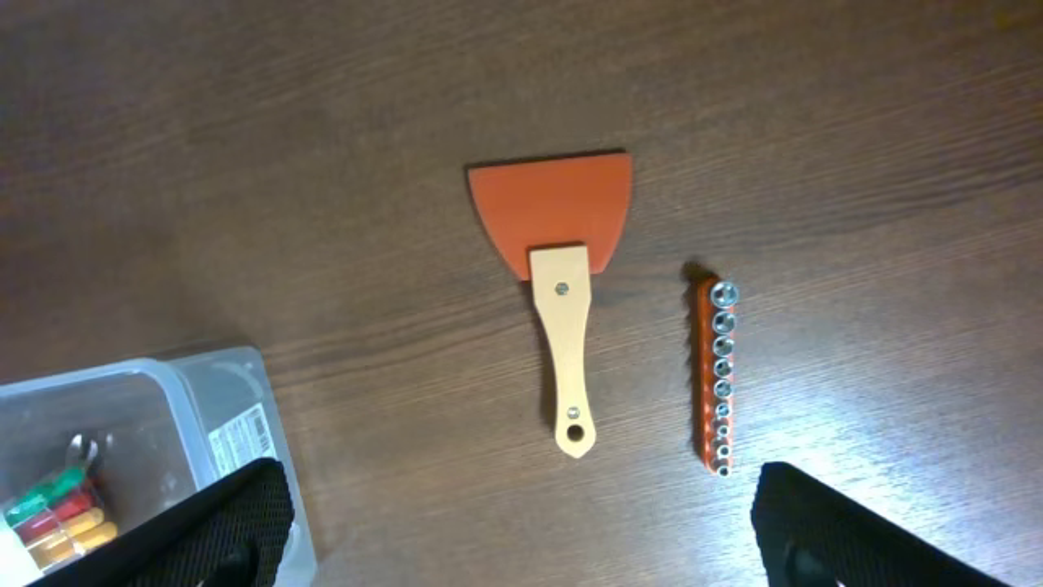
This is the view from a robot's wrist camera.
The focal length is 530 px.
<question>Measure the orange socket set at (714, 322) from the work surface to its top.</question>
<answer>It's 2.0 cm tall.</answer>
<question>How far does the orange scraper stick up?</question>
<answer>I'd say 1.7 cm.</answer>
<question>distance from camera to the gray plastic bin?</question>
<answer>I'd say 35.1 cm.</answer>
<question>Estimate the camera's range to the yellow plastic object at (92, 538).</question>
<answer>Somewhere near 32.6 cm.</answer>
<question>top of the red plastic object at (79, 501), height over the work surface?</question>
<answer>Its top is 4.3 cm up.</answer>
